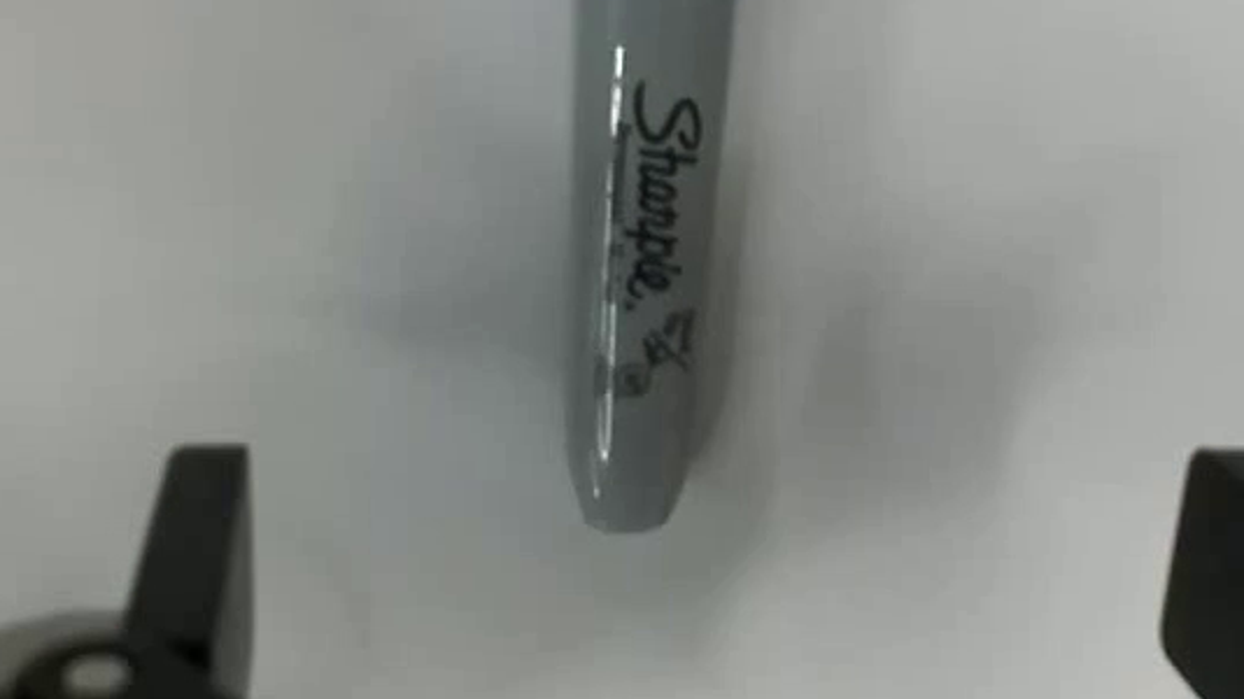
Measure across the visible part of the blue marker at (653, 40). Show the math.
Physical span ~ 2.0 cm
Edge pixels: (575, 36), (733, 45)
Apparent span = sqrt((733 - 575)**2 + (45 - 36)**2) = 158 px
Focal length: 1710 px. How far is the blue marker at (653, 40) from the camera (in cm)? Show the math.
Distance = focal length * physical span / apparent span = 1710 * 2.0 / 158 = 21.6 cm
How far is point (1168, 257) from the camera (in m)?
0.25
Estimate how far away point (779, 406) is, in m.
0.26
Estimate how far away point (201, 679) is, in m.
0.12
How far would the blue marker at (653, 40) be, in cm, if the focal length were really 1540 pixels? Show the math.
Distance = focal length * physical span / apparent span = 1540 * 2.0 / 158 = 19.5 cm
